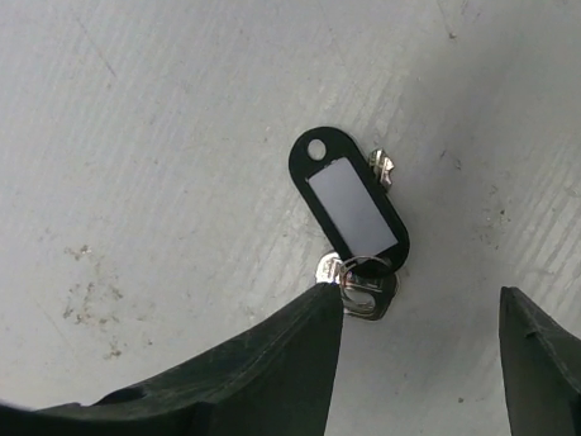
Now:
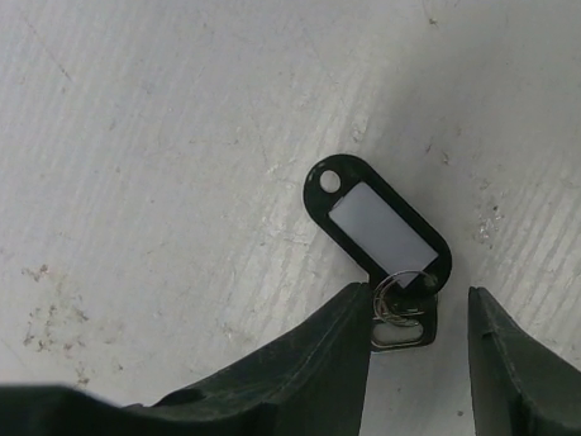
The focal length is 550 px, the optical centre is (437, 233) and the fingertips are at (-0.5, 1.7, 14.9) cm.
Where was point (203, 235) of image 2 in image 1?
[230, 224]
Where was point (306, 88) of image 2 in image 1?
[332, 93]
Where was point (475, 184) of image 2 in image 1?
[484, 189]
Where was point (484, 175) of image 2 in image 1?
[493, 181]
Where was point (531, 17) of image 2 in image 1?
[544, 35]
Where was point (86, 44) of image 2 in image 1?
[132, 45]
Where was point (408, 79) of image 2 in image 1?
[426, 88]
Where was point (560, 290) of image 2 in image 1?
[559, 291]
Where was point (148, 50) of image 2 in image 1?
[188, 52]
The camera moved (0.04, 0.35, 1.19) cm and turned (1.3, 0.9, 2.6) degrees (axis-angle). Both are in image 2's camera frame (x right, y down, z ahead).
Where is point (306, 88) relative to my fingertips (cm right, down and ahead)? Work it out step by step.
Same point in image 1: (332, 93)
Lens distortion: small
Without the rotation = (332, 93) rotated by (-1.3, -0.9, -2.6) degrees = (318, 111)
Parallax in y = 111 − 88 = 23 px
Pixels from centre = 111 − 233 = -122 px
Depth = (focal length × move down − pixels from centre × move ahead) / parallax = (550 × 0.35 − (-122) × 1.19) / 23 = (192.5 − (-145.18)) / 23 = 337.68 / 23 = 14.7 cm
Right of the camera = (x − centre x) × depth / focal length = (306 − 437) × 14.7 / 550 = -3.5 cm
Down from the camera = (y − centre y) × depth / focal length = (88 − 233) × 14.7 / 550 = -3.9 cm
From the fingertips = (right, down, depth) − fingertips = (-3.5, -3.9, 14.7) − (-0.5, 1.7, 14.9) = (-3.0, -5.6, -0.2) cm
If I closed now, would that point be between the fingertips? no
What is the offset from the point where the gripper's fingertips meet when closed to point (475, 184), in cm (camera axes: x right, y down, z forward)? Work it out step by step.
Same point in image 1: (484, 189)
Lens distortion: small
Without the rotation = (484, 189) rotated by (-1.3, -0.9, -2.6) degrees = (473, 200)
Parallax in y = 200 − 184 = 16 px
Pixels from centre = 200 − 233 = -33 px
Depth = (focal length × move down − pixels from centre × move ahead) / parallax = (550 × 0.35 − (-33) × 1.19) / 16 = (192.5 − (-39.27)) / 16 = 231.77 / 16 = 14.5 cm
Right of the camera = (x − centre x) × depth / focal length = (475 − 437) × 14.5 / 550 = 1.0 cm
Down from the camera = (y − centre y) × depth / focal length = (184 − 233) × 14.5 / 550 = -1.3 cm
From the fingertips = (right, down, depth) − fingertips = (1.0, -1.3, 14.5) − (-0.5, 1.7, 14.9) = (1.5, -3.0, -0.4) cm
If I closed now, would that point be between the fingertips? no
